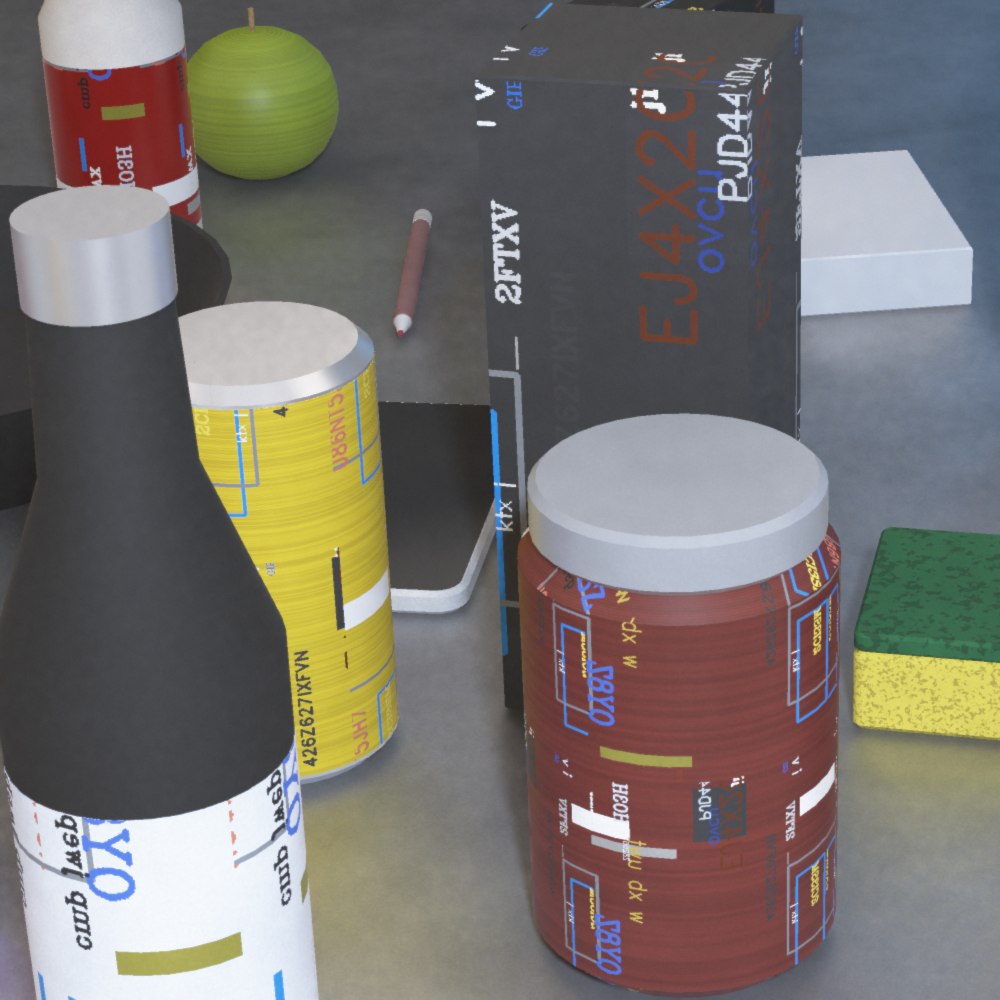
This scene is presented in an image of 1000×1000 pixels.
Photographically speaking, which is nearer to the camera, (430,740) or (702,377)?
(702,377)

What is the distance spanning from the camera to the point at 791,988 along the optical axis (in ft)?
2.232

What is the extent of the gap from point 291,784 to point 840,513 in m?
0.377

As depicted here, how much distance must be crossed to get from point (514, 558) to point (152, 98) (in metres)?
0.387

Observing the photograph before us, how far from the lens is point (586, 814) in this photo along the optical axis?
0.658 metres

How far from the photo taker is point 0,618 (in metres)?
0.557

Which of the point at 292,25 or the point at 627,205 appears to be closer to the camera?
the point at 627,205

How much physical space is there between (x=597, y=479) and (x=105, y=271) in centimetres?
17.1

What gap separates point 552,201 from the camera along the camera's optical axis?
732mm

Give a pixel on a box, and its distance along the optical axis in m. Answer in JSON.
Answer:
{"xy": [877, 237], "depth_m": 1.069}

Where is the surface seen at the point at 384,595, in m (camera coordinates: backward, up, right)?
(-0.770, -0.026, -0.032)

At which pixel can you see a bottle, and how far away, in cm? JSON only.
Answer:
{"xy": [140, 650], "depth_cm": 53.6}

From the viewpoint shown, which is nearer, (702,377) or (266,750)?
(266,750)

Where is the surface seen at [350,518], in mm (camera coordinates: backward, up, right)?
(-745, -5, -40)

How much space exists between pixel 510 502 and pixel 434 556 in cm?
10.6

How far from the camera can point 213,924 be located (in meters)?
0.562

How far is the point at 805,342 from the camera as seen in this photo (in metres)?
1.040

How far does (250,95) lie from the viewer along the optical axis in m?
1.188

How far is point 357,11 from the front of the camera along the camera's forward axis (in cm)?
146.1
